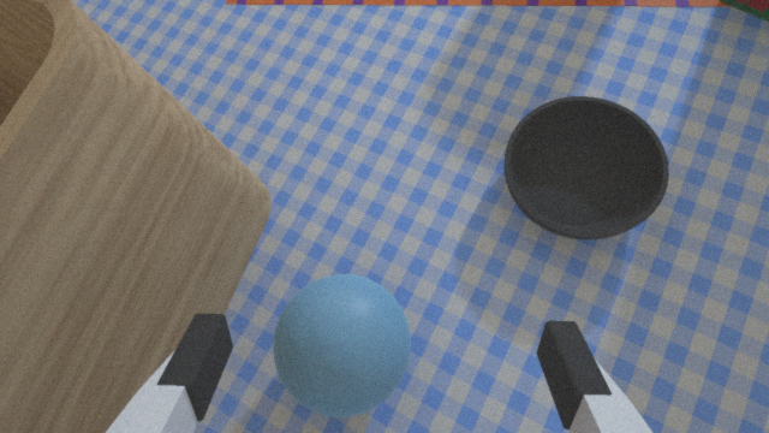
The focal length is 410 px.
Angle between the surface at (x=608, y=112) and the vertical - 9°
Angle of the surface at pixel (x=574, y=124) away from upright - 40°
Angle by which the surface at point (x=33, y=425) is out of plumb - 0°
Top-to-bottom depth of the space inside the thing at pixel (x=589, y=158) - 0.020 m
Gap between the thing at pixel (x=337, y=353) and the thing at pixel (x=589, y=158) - 0.078 m
